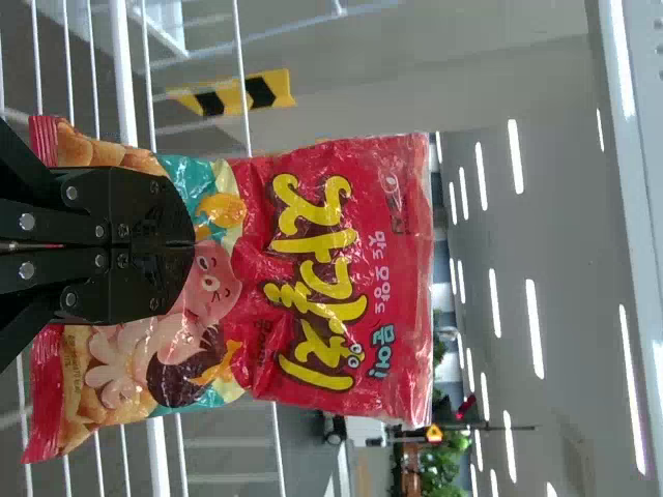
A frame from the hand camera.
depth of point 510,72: 138 centimetres.
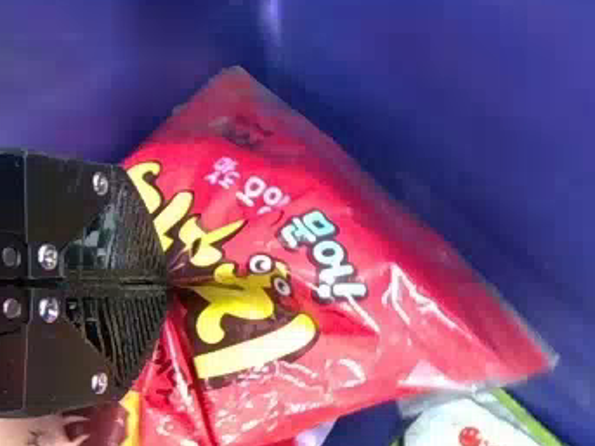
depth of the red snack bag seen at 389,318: 21 centimetres.
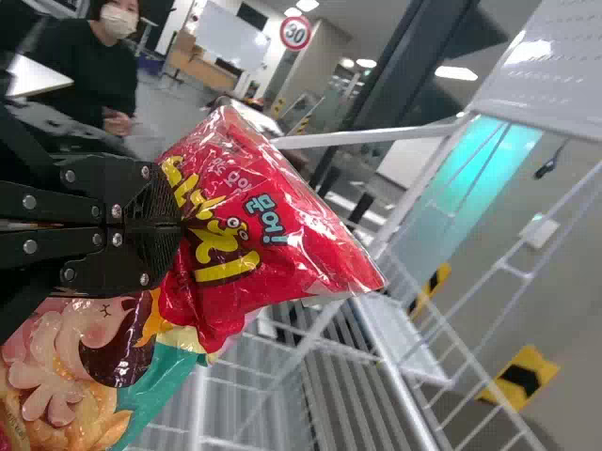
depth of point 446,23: 161 centimetres.
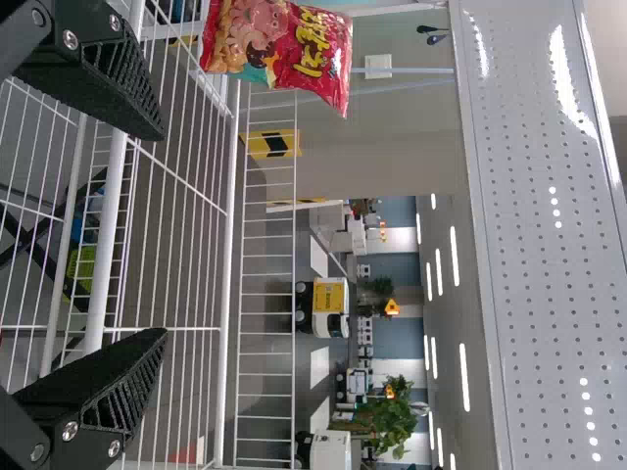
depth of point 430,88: 168 centimetres.
